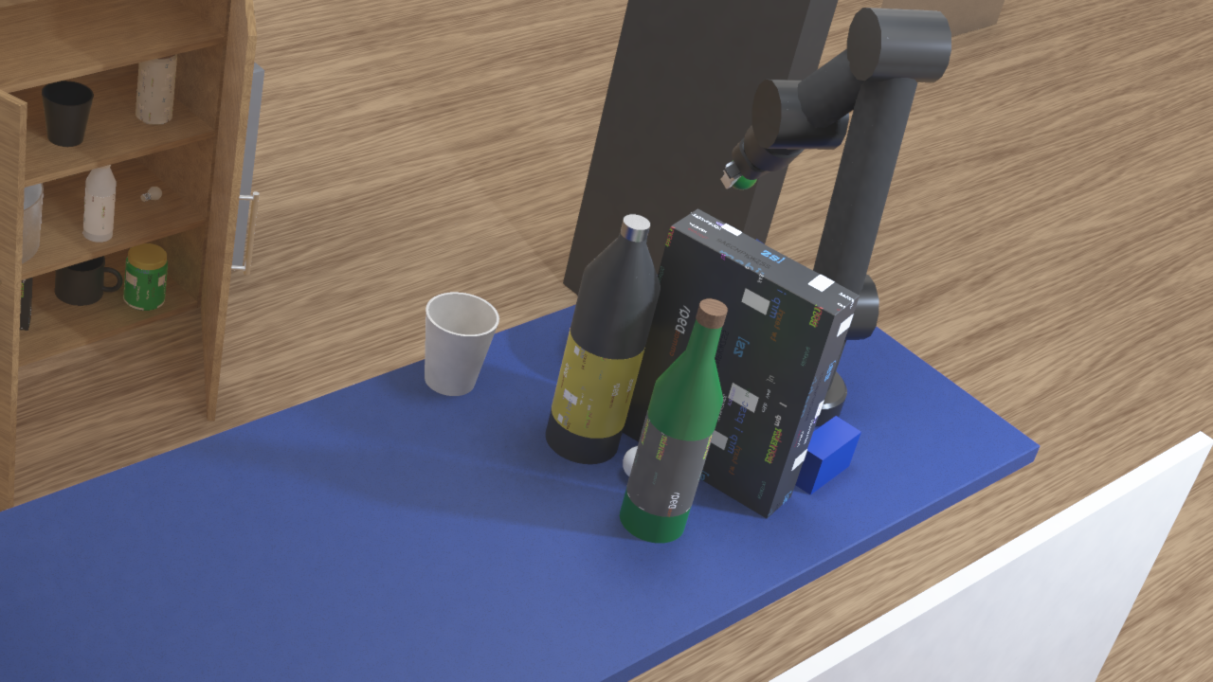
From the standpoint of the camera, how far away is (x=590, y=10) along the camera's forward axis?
519.6 centimetres

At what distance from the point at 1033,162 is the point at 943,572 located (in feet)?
5.673

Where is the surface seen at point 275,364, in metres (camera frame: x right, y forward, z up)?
(-0.632, 3.702, -0.044)

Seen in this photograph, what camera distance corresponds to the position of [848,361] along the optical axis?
2.543 m

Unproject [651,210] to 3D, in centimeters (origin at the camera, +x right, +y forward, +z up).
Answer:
(8.9, 384.8, 25.8)

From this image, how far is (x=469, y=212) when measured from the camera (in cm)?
427.1

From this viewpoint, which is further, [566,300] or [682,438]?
[566,300]

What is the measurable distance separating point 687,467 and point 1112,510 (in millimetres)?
487

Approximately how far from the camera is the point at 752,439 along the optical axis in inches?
87.09

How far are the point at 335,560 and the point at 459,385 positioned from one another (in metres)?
0.331

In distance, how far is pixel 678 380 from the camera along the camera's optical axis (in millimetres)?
2066

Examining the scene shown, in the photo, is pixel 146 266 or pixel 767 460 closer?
pixel 767 460

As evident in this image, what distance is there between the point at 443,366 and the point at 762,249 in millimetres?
407

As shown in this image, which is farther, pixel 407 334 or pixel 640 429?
pixel 407 334

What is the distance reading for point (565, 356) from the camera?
2.215m

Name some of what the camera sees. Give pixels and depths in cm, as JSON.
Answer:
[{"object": "block", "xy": [827, 454], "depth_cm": 228.1}]

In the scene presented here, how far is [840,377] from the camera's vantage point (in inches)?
96.36

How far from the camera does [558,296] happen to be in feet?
13.377
